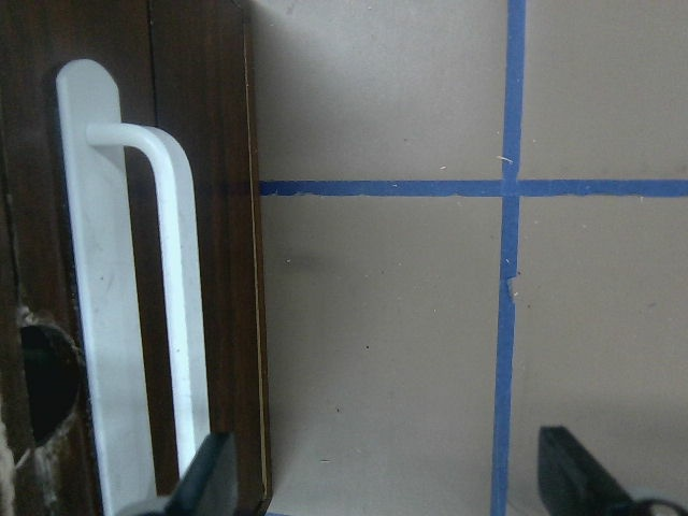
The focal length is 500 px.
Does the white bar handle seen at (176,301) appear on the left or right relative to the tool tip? Left, that's it.
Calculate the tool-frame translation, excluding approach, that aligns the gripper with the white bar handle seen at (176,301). It's 7.0 cm left and 4.2 cm up.
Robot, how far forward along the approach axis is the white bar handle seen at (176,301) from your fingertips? I'd say 1.3 cm.
